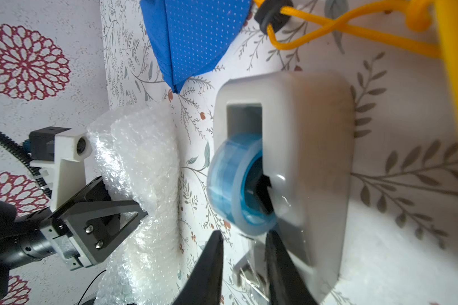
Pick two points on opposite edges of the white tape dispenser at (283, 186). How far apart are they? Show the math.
Real span ~ 7.2 cm
Edges: (208, 179), (348, 193)
Apparent span = sqrt((348 - 208)**2 + (193 - 179)**2) = 141 px
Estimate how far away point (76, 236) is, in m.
0.199
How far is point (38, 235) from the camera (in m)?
0.215
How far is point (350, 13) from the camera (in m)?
0.086
